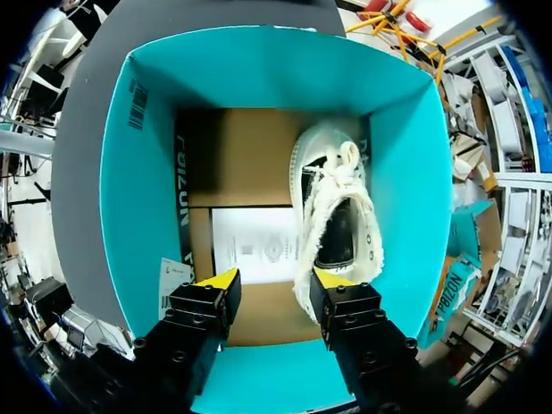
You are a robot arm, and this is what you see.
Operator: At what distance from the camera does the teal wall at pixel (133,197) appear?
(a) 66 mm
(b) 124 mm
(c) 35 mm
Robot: (b)
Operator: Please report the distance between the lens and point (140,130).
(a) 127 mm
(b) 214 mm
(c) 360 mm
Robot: (a)
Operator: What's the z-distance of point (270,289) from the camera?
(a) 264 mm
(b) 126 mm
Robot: (a)
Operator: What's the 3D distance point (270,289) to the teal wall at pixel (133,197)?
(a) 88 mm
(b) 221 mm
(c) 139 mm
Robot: (b)
